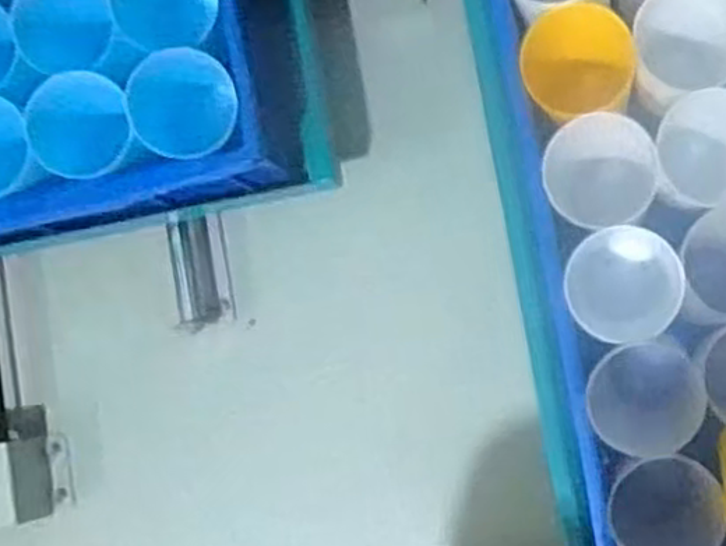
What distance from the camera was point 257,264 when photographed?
2.576 feet

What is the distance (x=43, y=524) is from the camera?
2.502 feet

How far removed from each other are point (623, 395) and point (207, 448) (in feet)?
1.194

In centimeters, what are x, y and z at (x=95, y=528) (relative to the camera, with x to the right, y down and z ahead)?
(-20.4, 19.8, 76.9)

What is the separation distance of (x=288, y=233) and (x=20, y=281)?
218mm

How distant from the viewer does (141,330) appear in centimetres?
80.1

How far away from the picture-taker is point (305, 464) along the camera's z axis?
0.821 meters

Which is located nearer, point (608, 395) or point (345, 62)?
point (608, 395)

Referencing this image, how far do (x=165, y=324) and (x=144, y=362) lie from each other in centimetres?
3.5

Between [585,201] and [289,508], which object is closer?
[585,201]

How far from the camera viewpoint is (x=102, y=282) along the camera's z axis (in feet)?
2.616

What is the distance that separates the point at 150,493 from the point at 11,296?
19.3 cm

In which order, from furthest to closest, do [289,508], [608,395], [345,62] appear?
[289,508] > [345,62] > [608,395]

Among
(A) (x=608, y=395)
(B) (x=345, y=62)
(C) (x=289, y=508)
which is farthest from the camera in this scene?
(C) (x=289, y=508)

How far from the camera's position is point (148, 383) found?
803mm

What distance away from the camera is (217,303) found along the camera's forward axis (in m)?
0.750

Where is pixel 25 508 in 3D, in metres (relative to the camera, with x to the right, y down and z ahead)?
(-0.247, 0.176, 0.745)

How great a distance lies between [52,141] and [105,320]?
20.3 cm

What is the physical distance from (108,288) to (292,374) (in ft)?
0.533

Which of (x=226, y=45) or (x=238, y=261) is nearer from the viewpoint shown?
(x=226, y=45)

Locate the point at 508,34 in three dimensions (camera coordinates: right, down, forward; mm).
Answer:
(88, -143, 578)

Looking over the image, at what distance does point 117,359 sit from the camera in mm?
799

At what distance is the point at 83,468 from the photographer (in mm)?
776
